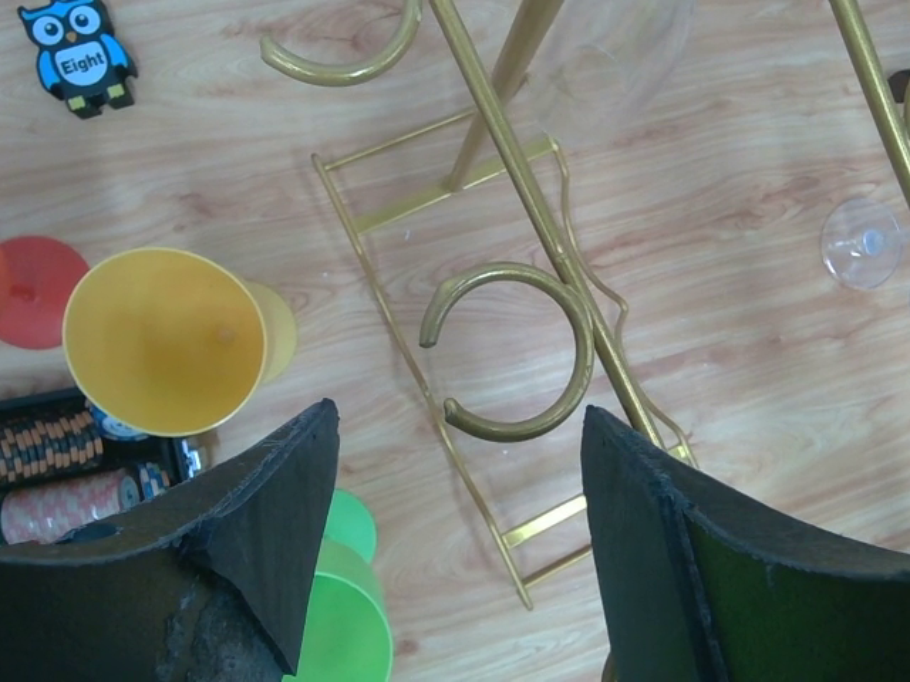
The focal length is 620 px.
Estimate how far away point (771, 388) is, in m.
0.493
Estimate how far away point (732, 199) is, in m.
0.482
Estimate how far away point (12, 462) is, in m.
0.372
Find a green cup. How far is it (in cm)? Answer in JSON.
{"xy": [349, 638], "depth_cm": 31.4}
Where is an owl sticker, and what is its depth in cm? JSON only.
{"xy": [86, 64], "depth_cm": 38.8}
